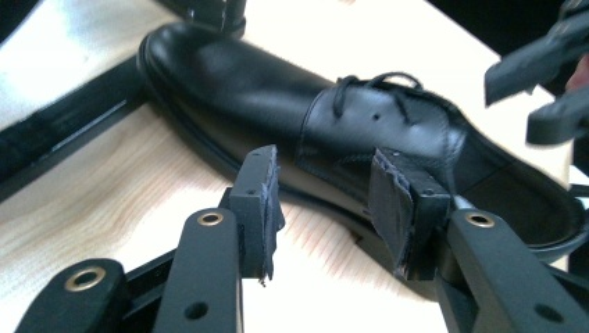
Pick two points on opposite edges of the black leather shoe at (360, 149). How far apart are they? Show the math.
Actual span ≈ 7.7 cm
Endpoints: (346, 210), (377, 78)
Span in the image = √((377 - 346)² + (210 - 78)²) = 136 px
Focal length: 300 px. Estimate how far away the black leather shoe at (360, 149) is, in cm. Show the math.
Depth = focal length × actual span / span in the image = 300 × 7.7 / 136 = 17.0 cm
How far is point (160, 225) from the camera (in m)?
0.180
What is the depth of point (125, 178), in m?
0.185
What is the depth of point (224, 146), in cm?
18.7
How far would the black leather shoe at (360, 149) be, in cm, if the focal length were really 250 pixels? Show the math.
Depth = focal length × actual span / span in the image = 250 × 7.7 / 136 = 14.2 cm
